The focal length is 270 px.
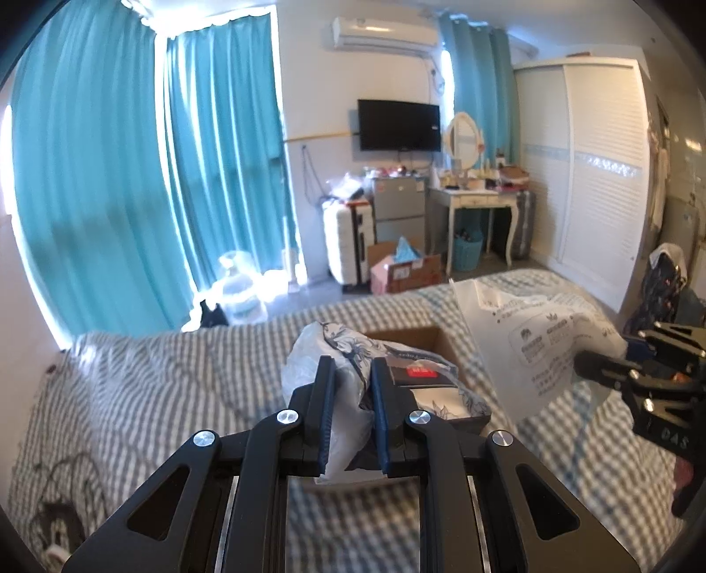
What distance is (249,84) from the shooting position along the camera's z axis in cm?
151.0

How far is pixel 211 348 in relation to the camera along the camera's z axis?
499 mm

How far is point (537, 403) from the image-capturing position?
11.9 cm

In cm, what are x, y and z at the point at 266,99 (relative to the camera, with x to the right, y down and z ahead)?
(-64.3, -151.7, 161.5)

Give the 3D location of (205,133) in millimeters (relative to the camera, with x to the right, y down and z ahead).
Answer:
(-1103, -1245, 1588)

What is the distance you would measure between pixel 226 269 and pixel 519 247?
249.8cm

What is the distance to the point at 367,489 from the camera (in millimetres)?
289

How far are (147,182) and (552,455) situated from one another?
80.74 inches

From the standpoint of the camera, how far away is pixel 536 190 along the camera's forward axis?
203.3 centimetres

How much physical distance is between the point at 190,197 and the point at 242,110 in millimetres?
793

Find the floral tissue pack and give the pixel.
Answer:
[397,378]

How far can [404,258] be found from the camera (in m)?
1.710

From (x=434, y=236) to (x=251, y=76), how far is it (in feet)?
6.628

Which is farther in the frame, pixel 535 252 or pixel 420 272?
pixel 535 252

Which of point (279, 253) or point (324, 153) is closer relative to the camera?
point (324, 153)

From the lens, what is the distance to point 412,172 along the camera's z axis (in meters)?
2.002

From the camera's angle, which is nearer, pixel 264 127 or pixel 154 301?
pixel 154 301

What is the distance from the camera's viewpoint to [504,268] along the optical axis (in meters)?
2.140

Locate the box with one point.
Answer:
[410, 338]
